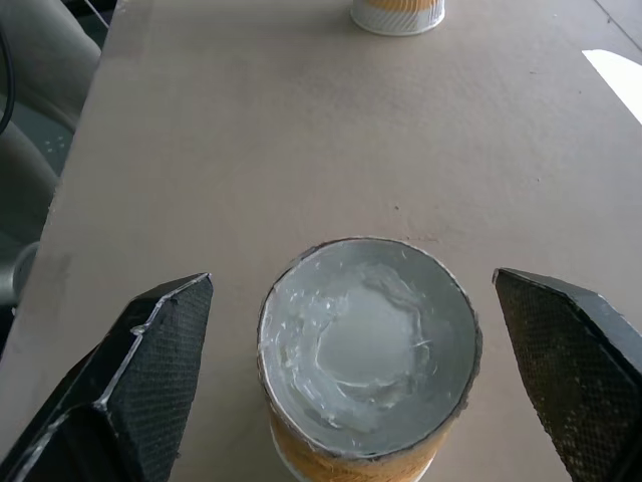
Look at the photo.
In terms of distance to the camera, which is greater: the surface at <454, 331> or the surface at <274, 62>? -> The surface at <274, 62>.
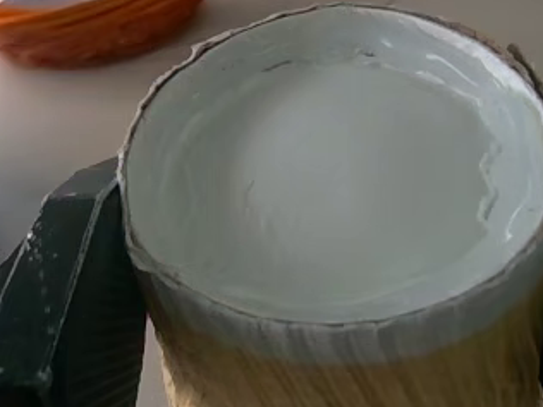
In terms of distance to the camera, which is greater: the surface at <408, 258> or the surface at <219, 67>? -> The surface at <219, 67>.
